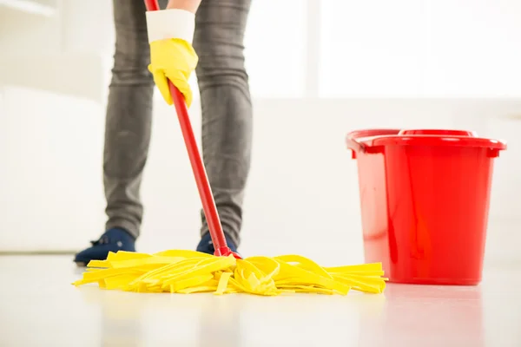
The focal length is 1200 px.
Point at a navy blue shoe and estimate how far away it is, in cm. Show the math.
Location: (106, 246)
Opposite edges: (74, 260), (131, 235)
Size in pixels = √((131 − 74)² + (260 − 235)²) = 62 px
Real size ≈ 13.1 cm
Depth = focal length × real size / size in pixels = 1200 × 13.1 / 62 = 253.5 cm
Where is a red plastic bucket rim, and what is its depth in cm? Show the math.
Location: (418, 139)
Opposite edges: (346, 137), (505, 142)
Size in pixels = √((505 − 346)² + (142 − 137)²) = 159 px
Real size ≈ 31.2 cm
Depth = focal length × real size / size in pixels = 1200 × 31.2 / 159 = 235.5 cm
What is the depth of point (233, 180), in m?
2.429
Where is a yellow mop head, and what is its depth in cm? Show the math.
Location: (227, 273)
Opposite edges: (83, 273), (385, 278)
Size in pixels = √((385 − 83)² + (278 − 273)²) = 302 px
Real size ≈ 50.4 cm
Depth = focal length × real size / size in pixels = 1200 × 50.4 / 302 = 200.3 cm
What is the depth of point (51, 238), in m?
3.080
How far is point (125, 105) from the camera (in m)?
2.586
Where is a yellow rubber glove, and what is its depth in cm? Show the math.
Location: (173, 66)
Opposite edges: (168, 39), (187, 105)
Size in pixels = √((187 − 168)² + (105 − 39)²) = 69 px
Real size ≈ 12.4 cm
Depth = focal length × real size / size in pixels = 1200 × 12.4 / 69 = 215.7 cm
